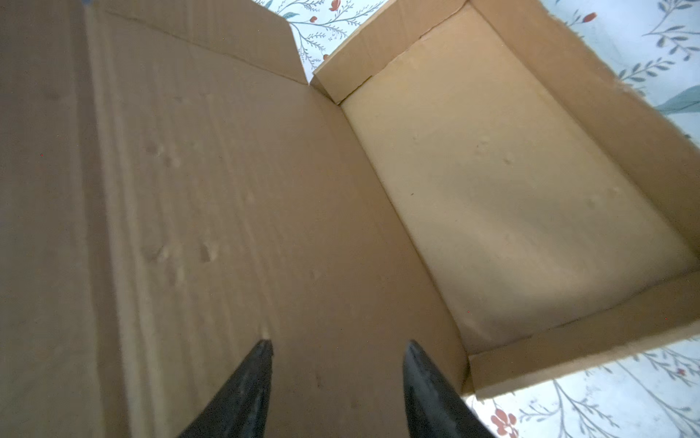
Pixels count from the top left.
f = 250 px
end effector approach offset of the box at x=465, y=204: 134 millimetres
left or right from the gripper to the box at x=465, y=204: right
